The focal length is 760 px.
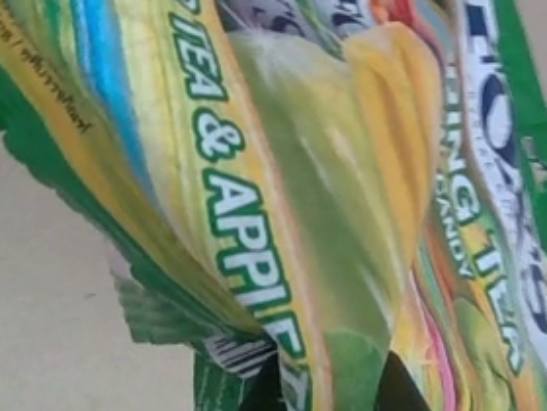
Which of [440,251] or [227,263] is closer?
[227,263]

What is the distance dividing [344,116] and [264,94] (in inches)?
0.40

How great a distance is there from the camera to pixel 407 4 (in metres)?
0.109

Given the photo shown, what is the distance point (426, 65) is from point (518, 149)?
0.074m

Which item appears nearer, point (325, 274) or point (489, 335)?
point (325, 274)

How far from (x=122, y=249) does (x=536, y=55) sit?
197mm

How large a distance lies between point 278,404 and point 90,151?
31 mm

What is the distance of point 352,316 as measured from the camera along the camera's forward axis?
0.079m

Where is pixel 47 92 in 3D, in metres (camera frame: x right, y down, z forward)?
(-0.023, -0.011, 0.077)

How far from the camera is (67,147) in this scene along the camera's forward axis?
0.258 feet

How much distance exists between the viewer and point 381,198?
8.5 cm

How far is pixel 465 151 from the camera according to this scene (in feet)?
0.476

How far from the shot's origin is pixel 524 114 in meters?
0.180

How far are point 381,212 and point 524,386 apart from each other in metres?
0.071

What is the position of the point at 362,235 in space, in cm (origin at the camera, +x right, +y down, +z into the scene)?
(1.0, 0.3, 8.1)

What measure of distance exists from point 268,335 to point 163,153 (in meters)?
0.021

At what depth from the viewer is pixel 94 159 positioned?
7.8cm

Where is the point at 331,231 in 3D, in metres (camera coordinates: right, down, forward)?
(0.006, 0.003, 0.079)

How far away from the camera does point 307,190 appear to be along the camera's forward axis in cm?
7.9

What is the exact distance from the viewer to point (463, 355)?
12.0cm
